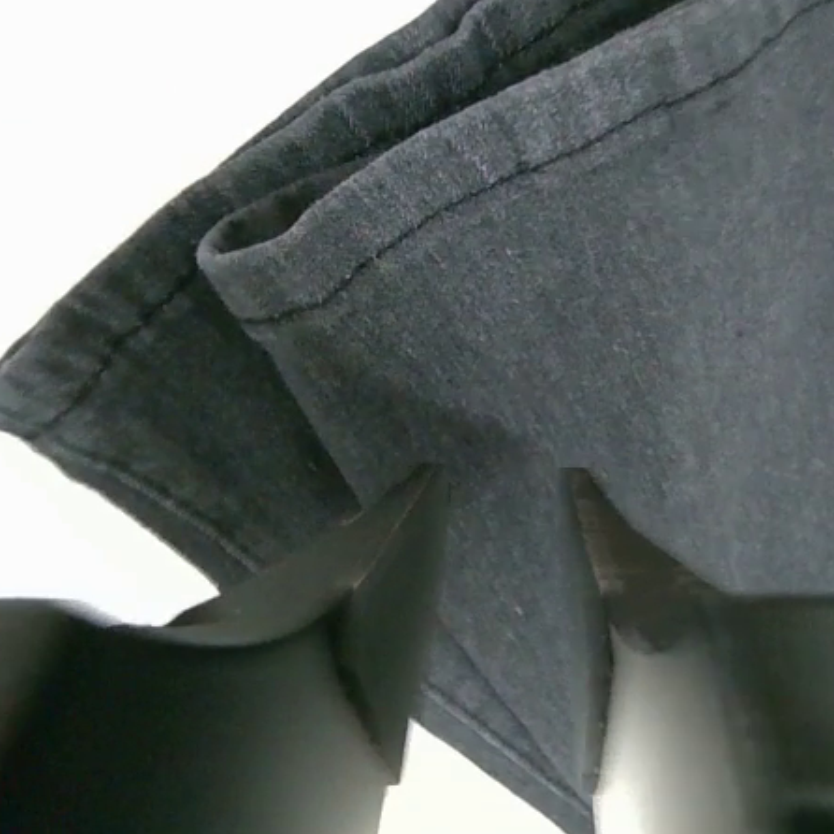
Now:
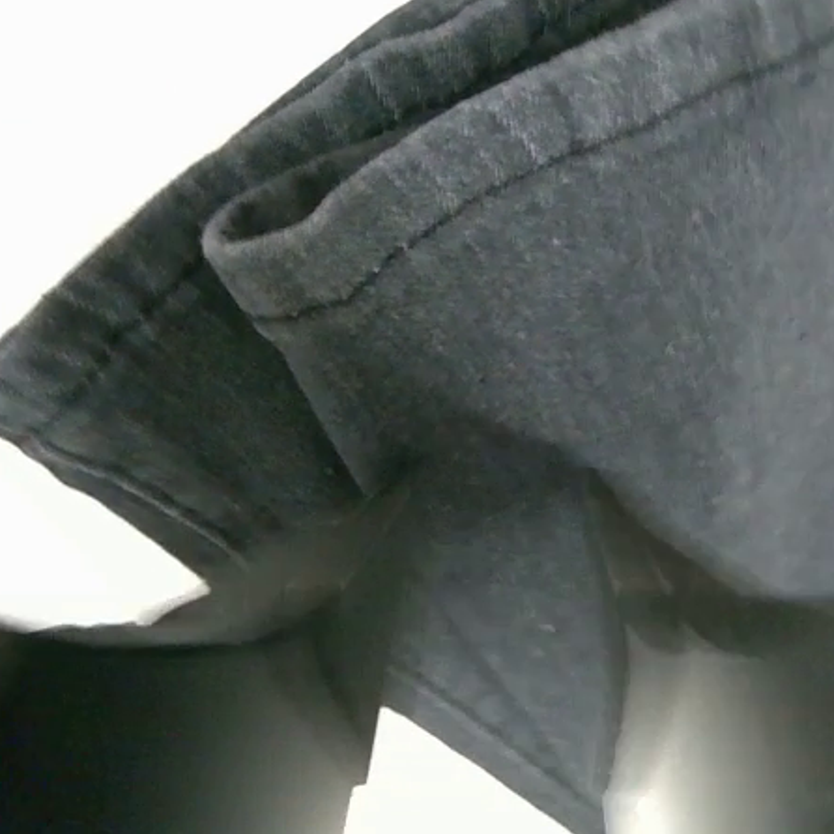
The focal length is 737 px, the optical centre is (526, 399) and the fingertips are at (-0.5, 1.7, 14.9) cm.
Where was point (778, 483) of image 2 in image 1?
[726, 471]
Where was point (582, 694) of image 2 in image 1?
[548, 672]
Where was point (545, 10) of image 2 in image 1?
[498, 48]
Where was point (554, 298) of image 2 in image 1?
[510, 303]
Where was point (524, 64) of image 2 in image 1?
[480, 96]
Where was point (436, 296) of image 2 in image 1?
[403, 301]
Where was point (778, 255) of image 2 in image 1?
[709, 260]
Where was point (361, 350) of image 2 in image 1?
[338, 350]
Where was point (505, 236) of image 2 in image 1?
[464, 247]
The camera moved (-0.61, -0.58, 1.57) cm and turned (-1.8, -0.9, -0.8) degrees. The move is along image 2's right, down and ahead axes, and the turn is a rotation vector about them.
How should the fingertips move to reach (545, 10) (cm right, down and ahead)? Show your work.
Same point in image 1: (498, 48)
Lens distortion: small
Without the rotation = (498, 48) rotated by (1.8, 0.9, 0.8) degrees = (514, 19)
Shift in x = 514 − 545 = -31 px
Pixels from centre = 514 − 526 = -12 px
Depth = (focal length × move right − pixels from centre × move ahead) / shift = (737 × (-0.61) − (-12) × 1.57) / (-31) = (-449.57 − (-18.84)) / (-31) = -430.73 / (-31) = 13.9 cm
Right of the camera = (x − centre x) × depth / focal length = (545 − 526) × 13.9 / 737 = 0.4 cm
Down from the camera = (y − centre y) × depth / focal length = (10 − 399) × 13.9 / 737 = -7.3 cm
From the fingertips = (right, down, depth) − fingertips = (0.4, -7.3, 13.9) − (-0.5, 1.7, 14.9) = (0.9, -9.0, -1.0) cm
Between the fingers? no
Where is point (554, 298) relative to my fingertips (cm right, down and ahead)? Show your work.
Same point in image 1: (510, 303)
Lens distortion: small
Without the rotation = (510, 303) rotated by (1.8, 0.9, 0.8) degrees = (523, 279)
Shift in x = 523 − 554 = -31 px
Pixels from centre = 523 − 526 = -3 px
Depth = (focal length × move right − pixels from centre × move ahead) / shift = (737 × (-0.61) − (-3) × 1.57) / (-31) = (-449.57 − (-4.71)) / (-31) = -444.86 / (-31) = 14.4 cm
Right of the camera = (x − centre x) × depth / focal length = (554 − 526) × 14.4 / 737 = 0.5 cm
Down from the camera = (y − centre y) × depth / focal length = (298 − 399) × 14.4 / 737 = -2.0 cm
From the fingertips = (right, down, depth) − fingertips = (0.5, -2.0, 14.4) − (-0.5, 1.7, 14.9) = (1.0, -3.7, -0.5) cm
Between the fingers? no
